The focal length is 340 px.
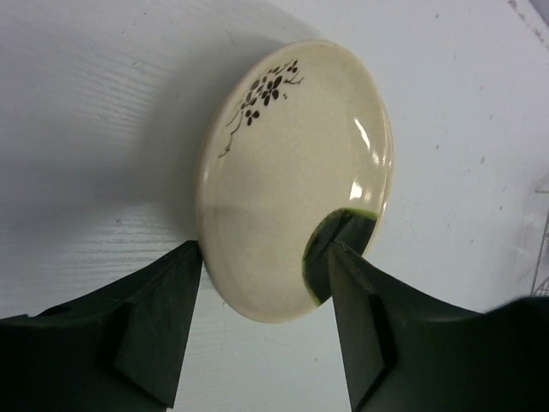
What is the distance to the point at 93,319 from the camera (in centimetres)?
6.3

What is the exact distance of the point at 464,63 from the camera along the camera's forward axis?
11.59 inches

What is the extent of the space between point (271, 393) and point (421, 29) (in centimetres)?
30.9

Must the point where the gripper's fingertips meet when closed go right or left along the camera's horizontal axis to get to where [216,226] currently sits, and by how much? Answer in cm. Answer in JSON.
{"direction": "left", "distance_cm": 2.3}

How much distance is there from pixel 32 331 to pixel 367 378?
77 mm

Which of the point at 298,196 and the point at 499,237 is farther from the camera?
the point at 499,237

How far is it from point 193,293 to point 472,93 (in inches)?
12.55

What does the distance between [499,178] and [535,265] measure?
30.1cm

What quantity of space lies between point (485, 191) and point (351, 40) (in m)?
0.281

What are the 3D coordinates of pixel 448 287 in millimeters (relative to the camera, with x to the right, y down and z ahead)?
(211, 94, 409)

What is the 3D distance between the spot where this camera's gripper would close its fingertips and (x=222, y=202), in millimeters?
34

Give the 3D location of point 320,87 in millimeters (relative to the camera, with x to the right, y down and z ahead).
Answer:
(24, -68, 184)

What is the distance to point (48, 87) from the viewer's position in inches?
5.30

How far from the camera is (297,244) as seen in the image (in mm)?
205

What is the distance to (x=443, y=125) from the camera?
30.4cm

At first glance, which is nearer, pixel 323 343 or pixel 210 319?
pixel 210 319

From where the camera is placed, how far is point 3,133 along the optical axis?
0.429 ft

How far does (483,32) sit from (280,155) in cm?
25.2

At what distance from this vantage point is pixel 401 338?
0.065 metres

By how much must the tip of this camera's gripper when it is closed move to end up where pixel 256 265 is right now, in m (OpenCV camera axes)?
(-0.005, 0.014, 0.036)

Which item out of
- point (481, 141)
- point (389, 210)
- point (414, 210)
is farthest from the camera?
point (481, 141)

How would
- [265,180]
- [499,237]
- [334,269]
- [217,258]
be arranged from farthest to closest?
[499,237], [265,180], [217,258], [334,269]

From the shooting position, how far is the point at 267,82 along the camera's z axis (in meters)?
0.163

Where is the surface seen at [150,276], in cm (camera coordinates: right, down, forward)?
(-3.7, 2.0, 9.9)

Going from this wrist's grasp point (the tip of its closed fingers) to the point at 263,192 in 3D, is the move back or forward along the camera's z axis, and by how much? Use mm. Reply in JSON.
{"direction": "forward", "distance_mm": 34}

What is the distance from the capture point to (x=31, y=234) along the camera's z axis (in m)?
0.146

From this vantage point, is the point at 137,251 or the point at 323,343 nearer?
the point at 137,251
